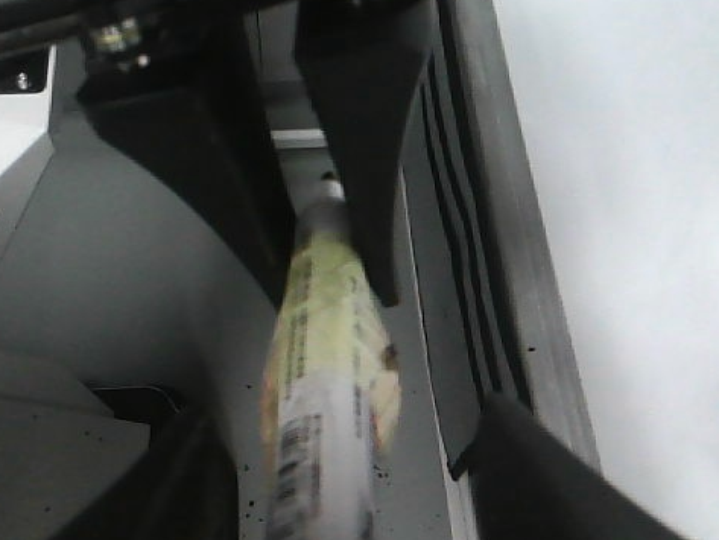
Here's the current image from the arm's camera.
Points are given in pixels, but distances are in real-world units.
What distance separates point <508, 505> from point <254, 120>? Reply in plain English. The distance is about 0.096 m.
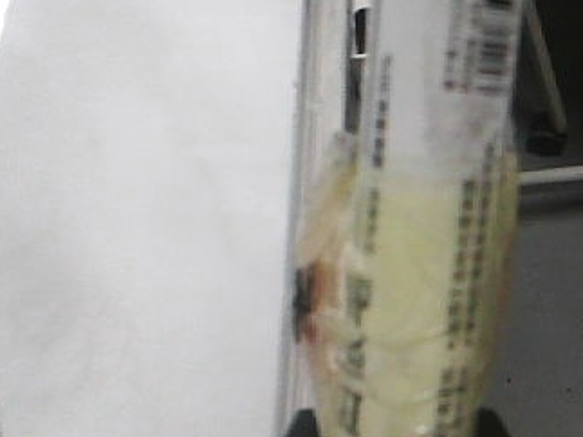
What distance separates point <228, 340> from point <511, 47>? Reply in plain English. The distance is about 0.198 m.
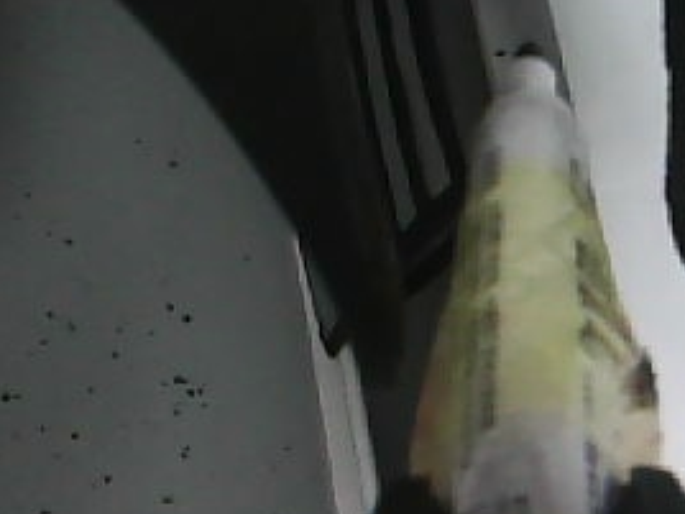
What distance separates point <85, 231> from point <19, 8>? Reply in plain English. The distance is about 0.217 m.
